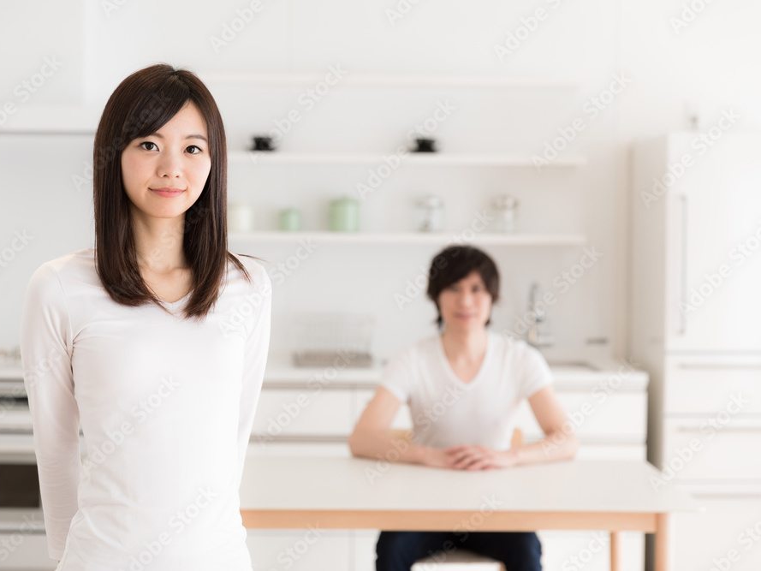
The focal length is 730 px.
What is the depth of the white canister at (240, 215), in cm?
342.0
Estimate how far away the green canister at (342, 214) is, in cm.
346.3
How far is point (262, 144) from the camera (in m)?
3.408
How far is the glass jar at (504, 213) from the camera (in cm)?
353.9
